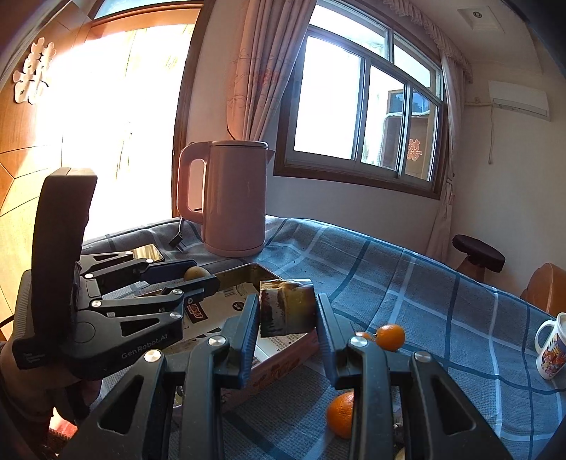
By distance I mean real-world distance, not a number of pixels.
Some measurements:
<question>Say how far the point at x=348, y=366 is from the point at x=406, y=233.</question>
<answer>2.09 meters</answer>
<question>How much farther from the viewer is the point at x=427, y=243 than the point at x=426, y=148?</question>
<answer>0.35 meters</answer>
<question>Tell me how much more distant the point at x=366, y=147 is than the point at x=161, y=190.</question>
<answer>0.44 meters</answer>
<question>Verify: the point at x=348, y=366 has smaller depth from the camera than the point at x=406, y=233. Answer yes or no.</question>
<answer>yes</answer>
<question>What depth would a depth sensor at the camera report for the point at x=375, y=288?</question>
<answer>0.36 meters</answer>
